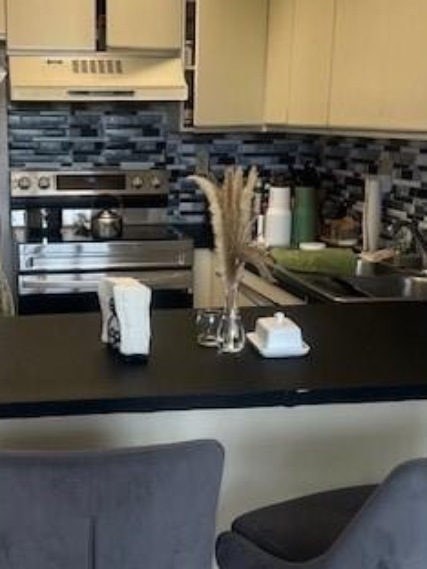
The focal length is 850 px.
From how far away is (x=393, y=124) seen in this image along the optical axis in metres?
2.87

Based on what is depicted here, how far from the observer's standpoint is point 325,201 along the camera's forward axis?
13.6ft

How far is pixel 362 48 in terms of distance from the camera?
3.07 meters

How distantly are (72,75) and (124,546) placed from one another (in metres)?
2.92

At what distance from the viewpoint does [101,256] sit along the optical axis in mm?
3801

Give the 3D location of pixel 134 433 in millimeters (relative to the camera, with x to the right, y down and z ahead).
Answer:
(-160, 301, 1691)

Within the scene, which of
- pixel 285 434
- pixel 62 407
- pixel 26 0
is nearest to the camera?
pixel 62 407

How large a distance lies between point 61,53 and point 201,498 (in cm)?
292

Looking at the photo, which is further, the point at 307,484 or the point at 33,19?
the point at 33,19

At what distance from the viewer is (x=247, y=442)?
178 centimetres

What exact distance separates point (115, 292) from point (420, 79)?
142 centimetres

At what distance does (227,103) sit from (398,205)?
36.8 inches

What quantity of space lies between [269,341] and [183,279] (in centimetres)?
211

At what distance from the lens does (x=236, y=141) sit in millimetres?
4359

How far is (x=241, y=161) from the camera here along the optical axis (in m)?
4.39

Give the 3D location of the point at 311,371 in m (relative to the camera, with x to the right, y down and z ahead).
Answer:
(0.20, 0.18, 1.73)

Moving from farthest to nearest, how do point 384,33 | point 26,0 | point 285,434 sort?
1. point 26,0
2. point 384,33
3. point 285,434

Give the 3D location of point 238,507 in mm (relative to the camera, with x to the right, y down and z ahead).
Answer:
(52, 478, 1797)

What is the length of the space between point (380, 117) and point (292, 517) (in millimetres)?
1717

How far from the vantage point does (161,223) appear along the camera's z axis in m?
4.18

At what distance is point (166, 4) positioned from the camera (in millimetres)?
3802

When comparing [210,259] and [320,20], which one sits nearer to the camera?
[320,20]
